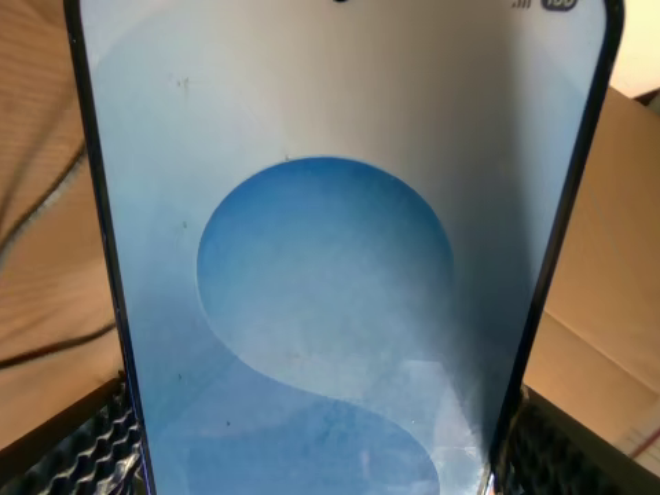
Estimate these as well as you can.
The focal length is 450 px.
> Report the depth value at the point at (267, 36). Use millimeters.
65 millimeters
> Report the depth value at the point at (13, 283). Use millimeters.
245 millimeters
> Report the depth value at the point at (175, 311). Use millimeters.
82 millimeters
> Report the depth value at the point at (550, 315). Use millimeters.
908 millimeters
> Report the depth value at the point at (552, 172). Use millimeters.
70 millimeters
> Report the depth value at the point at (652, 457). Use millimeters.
2822 millimeters
